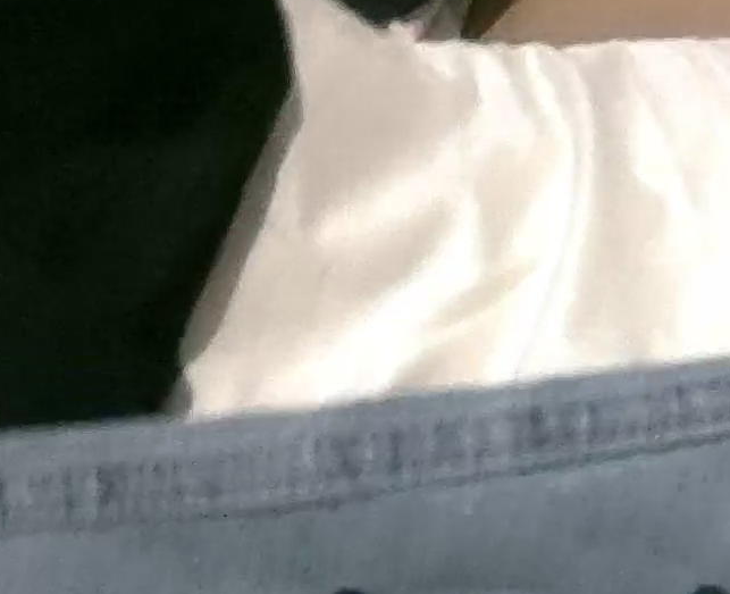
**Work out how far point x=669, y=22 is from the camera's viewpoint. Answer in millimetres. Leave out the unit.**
286

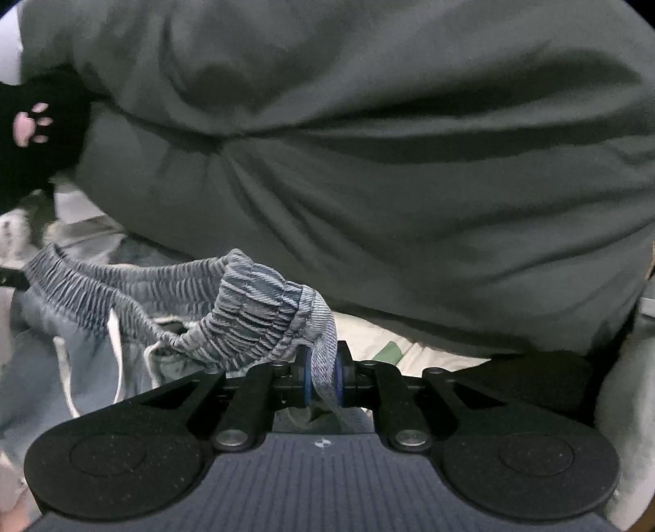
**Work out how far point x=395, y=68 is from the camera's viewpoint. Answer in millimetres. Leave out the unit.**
162

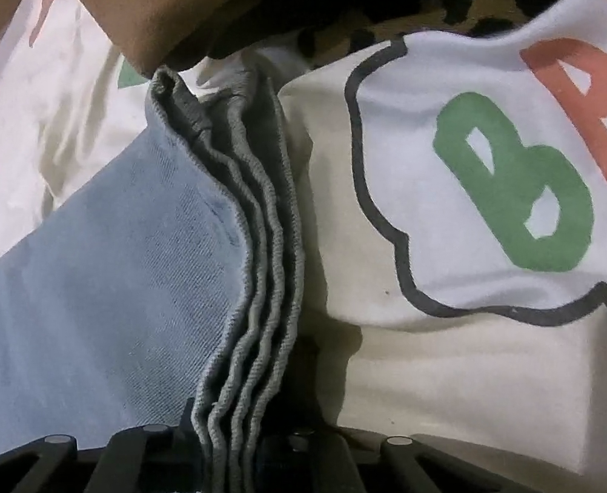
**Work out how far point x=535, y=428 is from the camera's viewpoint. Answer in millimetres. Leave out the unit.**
95

